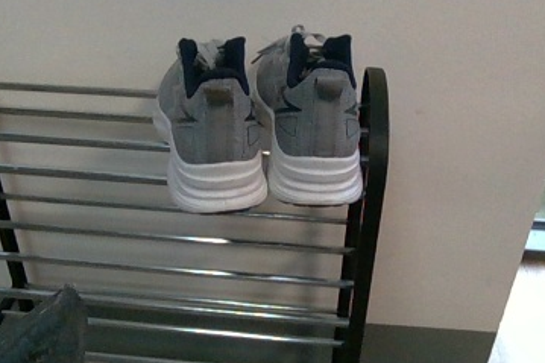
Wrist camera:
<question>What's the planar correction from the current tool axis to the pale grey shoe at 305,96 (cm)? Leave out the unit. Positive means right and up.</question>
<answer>[1.8, -10.8]</answer>
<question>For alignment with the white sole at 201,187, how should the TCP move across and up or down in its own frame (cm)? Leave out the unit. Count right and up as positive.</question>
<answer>[-6.7, -18.4]</answer>
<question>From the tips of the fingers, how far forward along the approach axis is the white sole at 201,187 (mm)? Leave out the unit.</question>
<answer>353</answer>
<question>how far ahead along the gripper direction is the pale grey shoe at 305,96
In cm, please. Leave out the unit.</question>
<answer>36.1</answer>
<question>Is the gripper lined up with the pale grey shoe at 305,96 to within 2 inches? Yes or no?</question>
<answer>no</answer>
